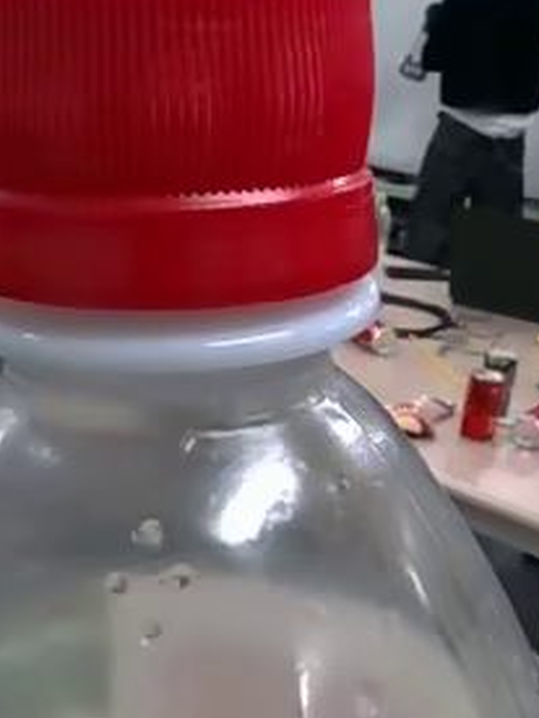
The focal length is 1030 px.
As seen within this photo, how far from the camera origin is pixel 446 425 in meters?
1.58

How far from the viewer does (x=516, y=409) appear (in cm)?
171.9

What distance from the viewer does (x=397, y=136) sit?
20.770 ft

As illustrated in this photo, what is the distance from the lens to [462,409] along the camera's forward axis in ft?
5.45
